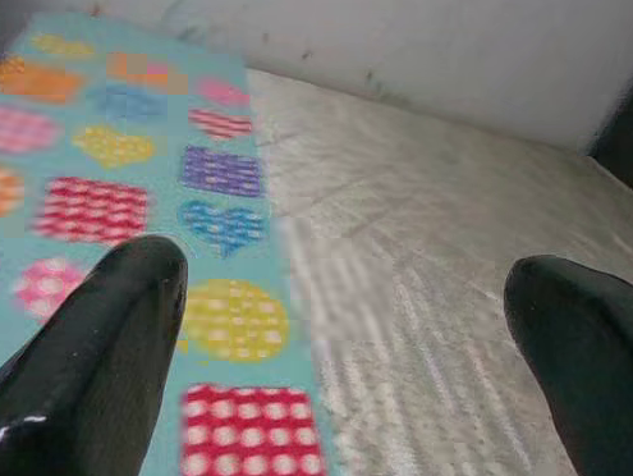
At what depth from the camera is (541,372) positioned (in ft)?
0.303

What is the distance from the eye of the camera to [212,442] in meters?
0.476

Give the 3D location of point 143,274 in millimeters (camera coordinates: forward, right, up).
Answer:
(84, -28, -6)

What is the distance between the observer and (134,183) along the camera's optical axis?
29.93 inches

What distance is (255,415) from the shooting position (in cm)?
51.4

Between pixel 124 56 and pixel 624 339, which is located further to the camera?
pixel 124 56

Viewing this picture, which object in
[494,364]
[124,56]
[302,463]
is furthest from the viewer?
[124,56]

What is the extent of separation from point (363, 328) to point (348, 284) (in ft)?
0.269

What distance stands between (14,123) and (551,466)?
850 mm

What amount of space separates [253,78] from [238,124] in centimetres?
29.7

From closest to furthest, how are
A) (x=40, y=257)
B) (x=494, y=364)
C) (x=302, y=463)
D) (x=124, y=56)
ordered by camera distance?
(x=302, y=463) < (x=40, y=257) < (x=494, y=364) < (x=124, y=56)

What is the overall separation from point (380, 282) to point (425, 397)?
20.0 cm

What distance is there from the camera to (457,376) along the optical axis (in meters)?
0.655

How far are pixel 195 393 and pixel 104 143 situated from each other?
473 mm

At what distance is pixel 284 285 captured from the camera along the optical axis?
688 millimetres

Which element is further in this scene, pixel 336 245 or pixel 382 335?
pixel 336 245

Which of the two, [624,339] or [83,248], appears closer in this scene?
[624,339]

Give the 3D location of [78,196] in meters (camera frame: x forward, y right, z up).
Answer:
(0.695, -0.317, 0.055)

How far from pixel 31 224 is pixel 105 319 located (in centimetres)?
63.9

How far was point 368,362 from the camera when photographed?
62.4cm

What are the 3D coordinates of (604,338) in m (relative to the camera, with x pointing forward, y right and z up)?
(0.073, 0.040, -0.014)

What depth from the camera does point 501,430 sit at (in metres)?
0.607

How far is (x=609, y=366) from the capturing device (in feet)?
0.236
